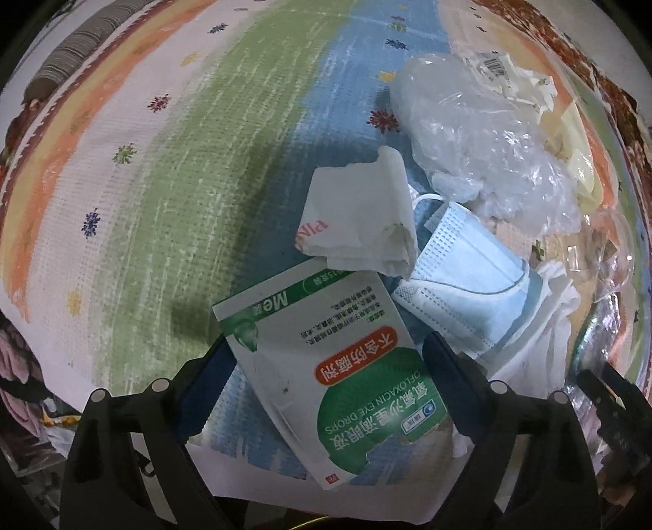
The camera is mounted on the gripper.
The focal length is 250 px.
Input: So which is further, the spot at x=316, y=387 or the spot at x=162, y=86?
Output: spot at x=162, y=86
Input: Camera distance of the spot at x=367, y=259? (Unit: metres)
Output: 0.101
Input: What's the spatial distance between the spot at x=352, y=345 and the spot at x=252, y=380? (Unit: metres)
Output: 0.043
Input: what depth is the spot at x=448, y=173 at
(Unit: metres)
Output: 0.101
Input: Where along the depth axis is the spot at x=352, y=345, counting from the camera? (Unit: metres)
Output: 0.098
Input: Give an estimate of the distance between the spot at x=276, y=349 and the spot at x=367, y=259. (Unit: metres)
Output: 0.051
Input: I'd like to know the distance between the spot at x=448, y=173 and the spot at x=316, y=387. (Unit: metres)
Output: 0.110
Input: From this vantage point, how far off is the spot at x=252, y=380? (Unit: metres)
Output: 0.089
